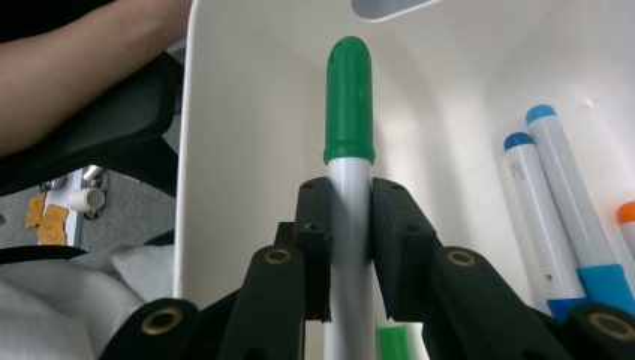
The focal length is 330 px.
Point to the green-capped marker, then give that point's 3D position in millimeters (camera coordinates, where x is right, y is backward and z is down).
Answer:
(348, 113), at (10, -100, -21)

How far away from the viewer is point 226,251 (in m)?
0.097

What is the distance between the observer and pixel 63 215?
129.2 cm

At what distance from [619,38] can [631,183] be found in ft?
0.231

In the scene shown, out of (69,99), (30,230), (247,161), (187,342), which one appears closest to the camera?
(187,342)

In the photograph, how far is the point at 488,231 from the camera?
0.181 meters

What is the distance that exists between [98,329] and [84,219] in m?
1.212

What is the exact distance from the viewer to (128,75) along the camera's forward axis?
0.944 feet

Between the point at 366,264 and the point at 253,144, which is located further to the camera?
the point at 253,144

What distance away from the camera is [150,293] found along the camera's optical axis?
0.341m

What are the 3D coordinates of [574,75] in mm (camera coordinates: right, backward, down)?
(141, -176, -58)

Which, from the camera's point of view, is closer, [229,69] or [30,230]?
[229,69]

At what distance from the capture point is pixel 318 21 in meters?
0.146

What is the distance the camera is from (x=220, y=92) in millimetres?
111

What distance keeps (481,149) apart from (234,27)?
6.04 inches

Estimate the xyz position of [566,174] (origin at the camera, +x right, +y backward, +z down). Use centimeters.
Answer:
(12.9, -16.6, -0.3)

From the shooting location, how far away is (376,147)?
217mm

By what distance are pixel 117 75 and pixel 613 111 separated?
13.86 inches
